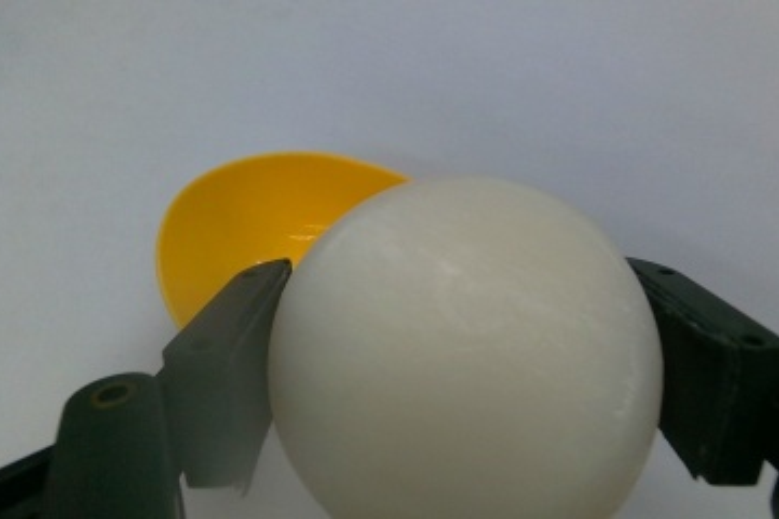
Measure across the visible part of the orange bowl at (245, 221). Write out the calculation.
Actual size: about 6.7 cm
Opposite edges: (159, 269), (356, 160)
Apparent size = sqrt((356 - 159)^2 + (269 - 160)^2) = 225 px
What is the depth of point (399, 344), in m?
0.070
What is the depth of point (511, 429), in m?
0.066
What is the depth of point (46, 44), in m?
0.266
